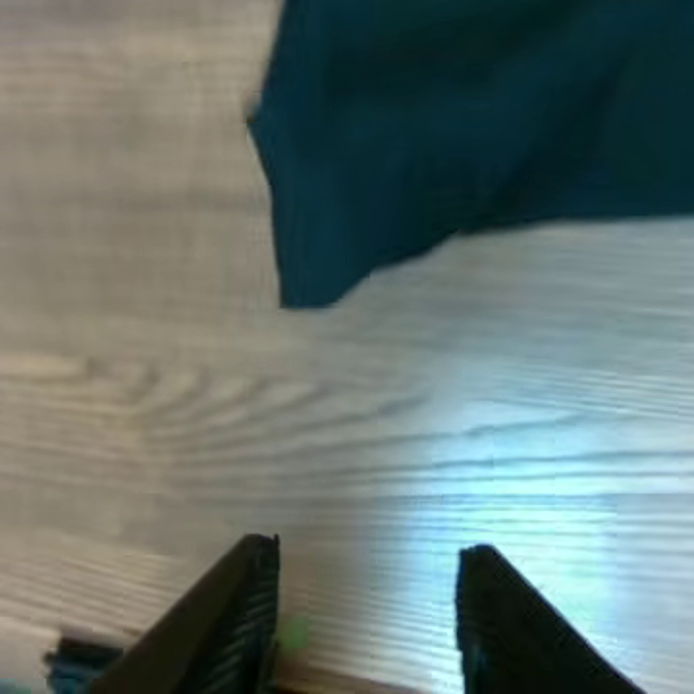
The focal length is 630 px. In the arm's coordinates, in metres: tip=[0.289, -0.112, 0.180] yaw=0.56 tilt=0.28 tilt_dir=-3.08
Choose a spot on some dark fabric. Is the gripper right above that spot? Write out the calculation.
Dark fabric: pixel (461, 114)
Going straight down, the gripper lands at: (480, 290)
Gap right in the image ≈ -0.011 m
Gap up in the image ≈ 0.072 m
Image right, in the arm's axes = (cos(yaw), sin(yaw)) = (cos(0.56), sin(0.56)) = (0.847, 0.531)
Image up, in the arm's axes = (-sin(yaw), cos(yaw)) = (-0.531, 0.847)
Move = gap right · image right + gap up · image up = -0.011 · (0.847, 0.531) + 0.072 · (-0.531, 0.847) = (-0.048, 0.055) m
New position = tip + move = (0.289, -0.112) + (-0.048, 0.055) = (0.241, -0.057) m
Length of the move = √((-0.048)² + 0.055²) = 0.073 m
Lined up (within 0.02 m)? 0.073 ≥ 0.02, so no
